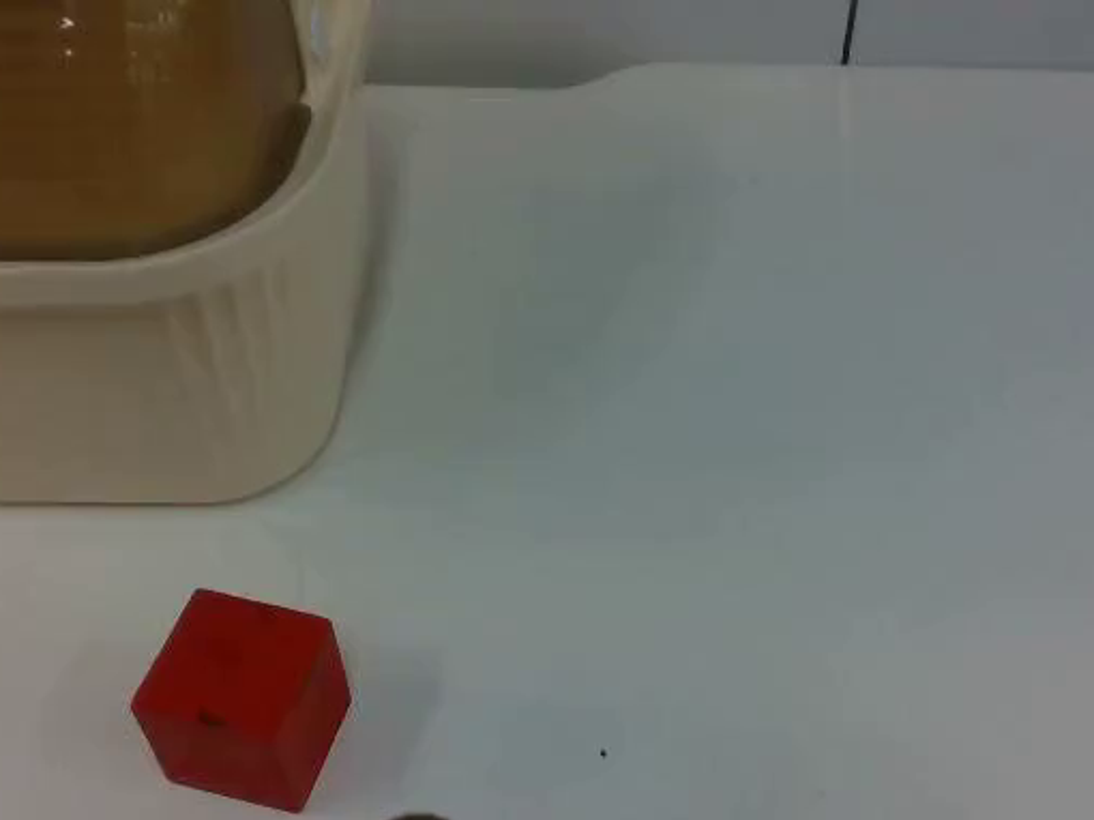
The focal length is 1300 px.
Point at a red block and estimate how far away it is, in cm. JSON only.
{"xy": [243, 698], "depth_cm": 42.0}
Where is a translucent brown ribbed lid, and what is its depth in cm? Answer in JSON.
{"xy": [5, 127], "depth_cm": 41.4}
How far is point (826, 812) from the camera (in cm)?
44.2
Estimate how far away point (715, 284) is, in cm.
62.1
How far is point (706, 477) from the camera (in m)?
0.541
